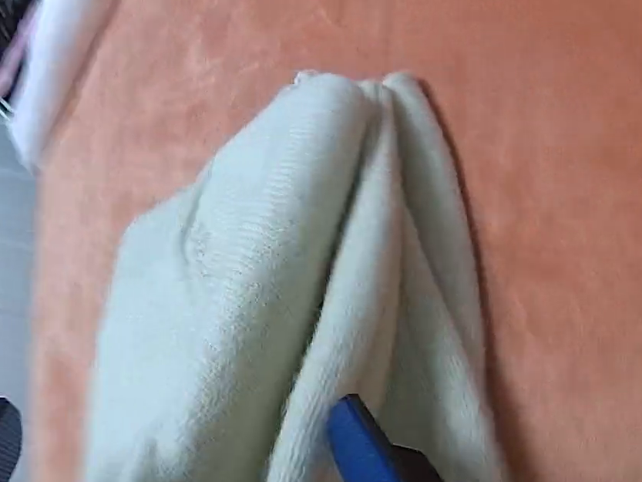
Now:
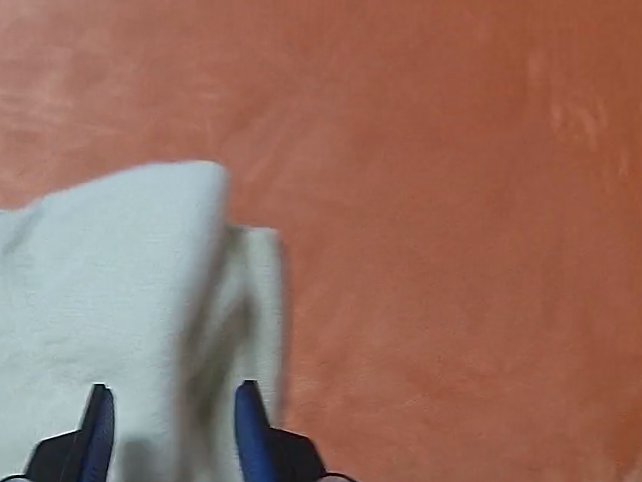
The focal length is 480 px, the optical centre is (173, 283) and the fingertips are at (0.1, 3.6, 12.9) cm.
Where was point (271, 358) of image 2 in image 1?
[454, 202]
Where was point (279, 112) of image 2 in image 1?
out of view
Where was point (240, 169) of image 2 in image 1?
[363, 30]
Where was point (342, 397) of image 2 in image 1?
[539, 216]
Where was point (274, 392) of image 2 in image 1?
[466, 239]
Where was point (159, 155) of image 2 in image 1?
[297, 62]
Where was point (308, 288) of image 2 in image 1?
[468, 111]
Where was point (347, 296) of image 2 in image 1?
[506, 102]
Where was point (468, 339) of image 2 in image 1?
out of view
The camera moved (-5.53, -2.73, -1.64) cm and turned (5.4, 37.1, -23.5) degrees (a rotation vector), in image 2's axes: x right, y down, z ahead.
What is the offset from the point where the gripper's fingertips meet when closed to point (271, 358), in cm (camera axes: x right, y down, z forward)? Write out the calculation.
Match in image 1: (454, 202)
Lens distortion: too large to triangulate
Estimated depth ≈ 21.6 cm
Right of the camera ≈ 4.5 cm
Down from the camera ≈ 3.5 cm
From the fingertips = (right, down, depth) − fingertips = (4.5, 3.5, 21.6) − (0.1, 3.6, 12.9) = (4.4, -0.1, 8.7) cm
If I closed now, would that point be between the fingertips? no
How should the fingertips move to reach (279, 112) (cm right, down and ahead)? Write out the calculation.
Match in image 1: out of view, so can't triangulate
Estimated depth ≈ 31.5 cm
Right of the camera ≈ 7.4 cm
Down from the camera ≈ -11.9 cm
From the fingertips = (right, down, depth) − fingertips = (7.4, -11.9, 31.5) − (0.1, 3.6, 12.9) = (7.3, -15.5, 18.6) cm
If I closed now, would that point be between the fingertips? no
